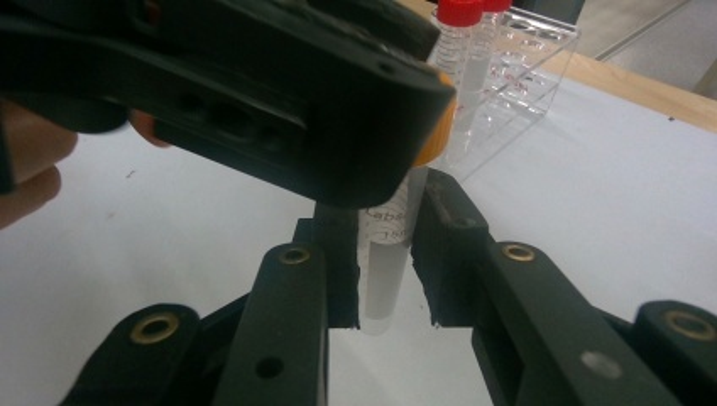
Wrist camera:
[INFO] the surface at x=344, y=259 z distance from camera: 82 millimeters
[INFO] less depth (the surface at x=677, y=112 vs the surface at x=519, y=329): the surface at x=519, y=329
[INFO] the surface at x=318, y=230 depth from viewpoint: 81 millimeters
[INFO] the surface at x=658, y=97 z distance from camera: 366 millimeters
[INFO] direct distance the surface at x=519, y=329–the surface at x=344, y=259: 38 millimeters
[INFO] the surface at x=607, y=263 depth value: 218 millimeters
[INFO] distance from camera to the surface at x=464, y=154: 265 millimeters
